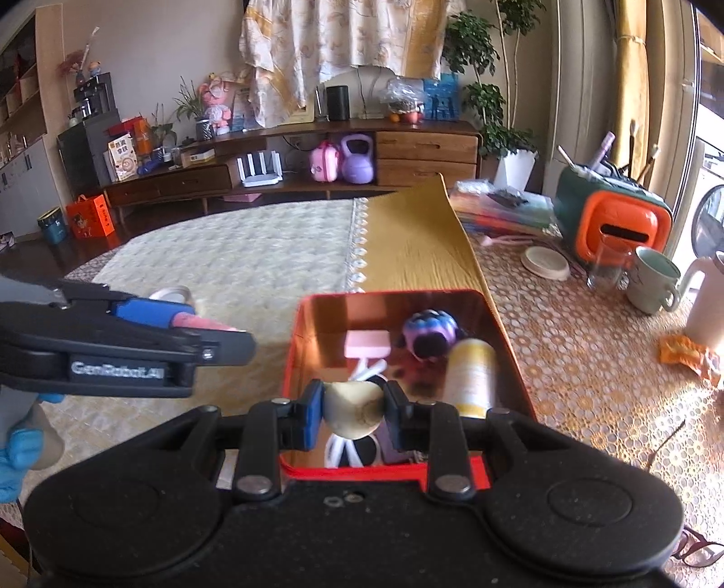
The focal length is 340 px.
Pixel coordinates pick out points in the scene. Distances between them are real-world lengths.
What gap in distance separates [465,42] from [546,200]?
1.20 metres

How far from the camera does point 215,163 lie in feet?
5.59

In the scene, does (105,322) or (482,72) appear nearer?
(105,322)

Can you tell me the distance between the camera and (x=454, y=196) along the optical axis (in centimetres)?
56.0

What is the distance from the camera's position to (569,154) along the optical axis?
1.28 meters

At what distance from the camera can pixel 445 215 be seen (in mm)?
541

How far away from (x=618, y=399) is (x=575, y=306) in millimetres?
157

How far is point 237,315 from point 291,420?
0.34 m

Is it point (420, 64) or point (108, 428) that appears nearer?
point (108, 428)

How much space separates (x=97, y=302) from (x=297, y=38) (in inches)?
74.05

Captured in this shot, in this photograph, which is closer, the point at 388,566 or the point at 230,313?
the point at 388,566

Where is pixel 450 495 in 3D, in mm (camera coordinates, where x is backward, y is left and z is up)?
(-53, -17, -34)

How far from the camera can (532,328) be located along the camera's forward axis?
0.36 meters

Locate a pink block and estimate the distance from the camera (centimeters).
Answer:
(368,344), 31.5 centimeters

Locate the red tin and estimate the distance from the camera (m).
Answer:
(512, 362), 0.252 m

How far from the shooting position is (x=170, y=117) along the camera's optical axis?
71.52 inches

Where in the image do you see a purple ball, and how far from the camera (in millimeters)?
(430, 333), 292 millimeters

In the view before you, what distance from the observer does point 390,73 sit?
5.030ft

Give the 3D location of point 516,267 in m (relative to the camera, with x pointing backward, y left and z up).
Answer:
(-0.467, -0.243, 0.062)

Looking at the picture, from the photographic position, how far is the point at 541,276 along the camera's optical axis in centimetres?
44.3

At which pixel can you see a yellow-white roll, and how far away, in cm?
[471,376], 25.3 cm
